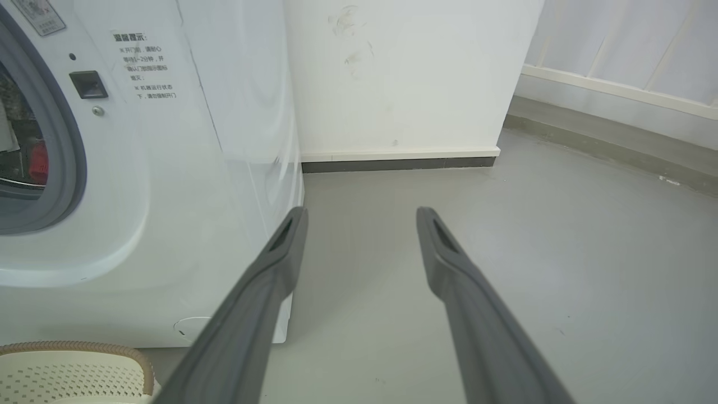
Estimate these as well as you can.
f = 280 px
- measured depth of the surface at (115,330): 43.8 cm
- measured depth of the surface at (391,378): 48.9 cm
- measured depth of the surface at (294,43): 72.7 cm
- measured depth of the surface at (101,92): 22.8 cm
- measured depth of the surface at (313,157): 94.5 cm
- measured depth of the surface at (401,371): 49.8 cm
